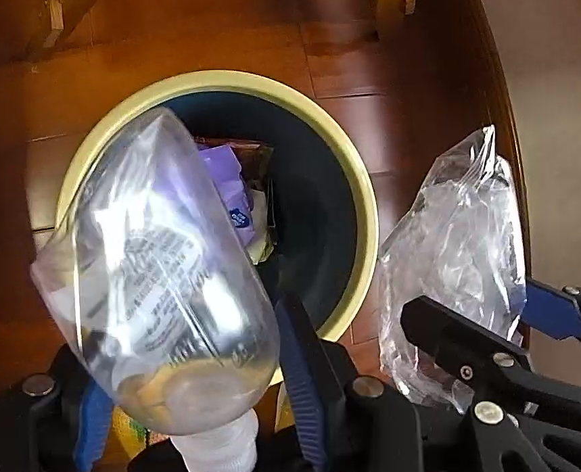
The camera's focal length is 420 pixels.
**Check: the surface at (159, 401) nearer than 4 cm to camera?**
no

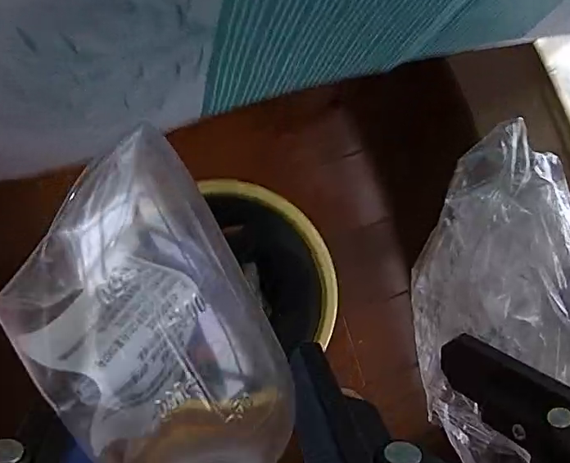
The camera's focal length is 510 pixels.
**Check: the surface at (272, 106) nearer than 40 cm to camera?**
no

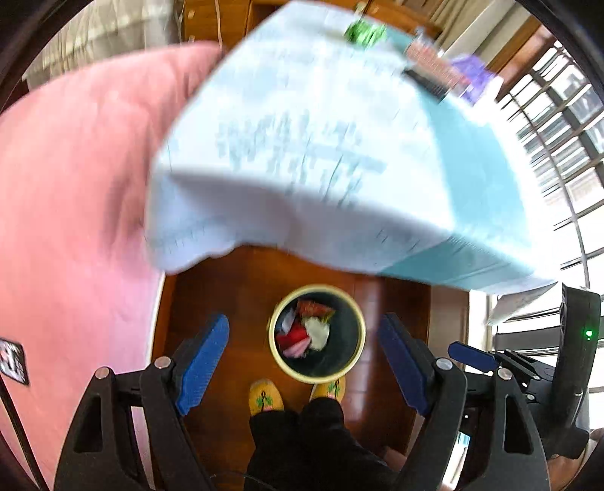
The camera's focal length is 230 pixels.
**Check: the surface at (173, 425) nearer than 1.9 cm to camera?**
no

